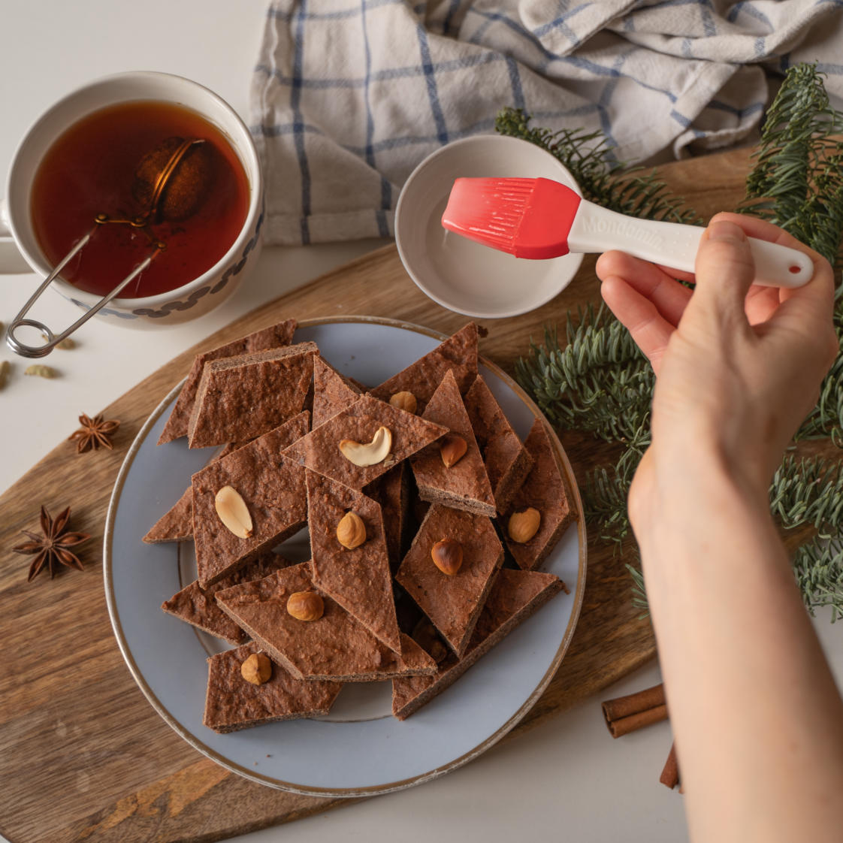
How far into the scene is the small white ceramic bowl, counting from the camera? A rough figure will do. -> Looks like 59 cm.
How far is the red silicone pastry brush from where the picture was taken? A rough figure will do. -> About 50 cm.
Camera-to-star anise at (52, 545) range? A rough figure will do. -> 56 cm from the camera.
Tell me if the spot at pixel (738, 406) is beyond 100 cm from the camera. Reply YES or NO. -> NO
